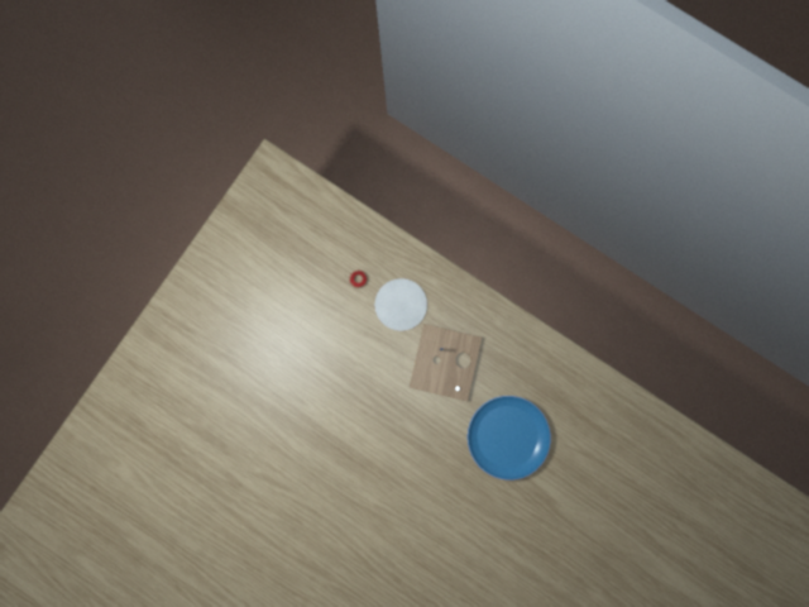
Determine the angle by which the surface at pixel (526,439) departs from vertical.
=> 90°
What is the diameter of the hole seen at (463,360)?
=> 3 cm
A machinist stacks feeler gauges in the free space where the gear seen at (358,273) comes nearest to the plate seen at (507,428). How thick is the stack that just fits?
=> 28 cm
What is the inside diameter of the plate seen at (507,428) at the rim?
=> 13 cm
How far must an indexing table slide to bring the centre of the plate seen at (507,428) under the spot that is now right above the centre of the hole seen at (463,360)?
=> 15 cm
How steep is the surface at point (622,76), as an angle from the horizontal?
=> 90°
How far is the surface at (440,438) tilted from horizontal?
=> 0°
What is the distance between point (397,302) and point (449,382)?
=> 16 cm
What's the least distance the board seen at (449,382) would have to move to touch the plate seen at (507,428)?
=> 2 cm
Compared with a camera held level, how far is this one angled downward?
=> 84°
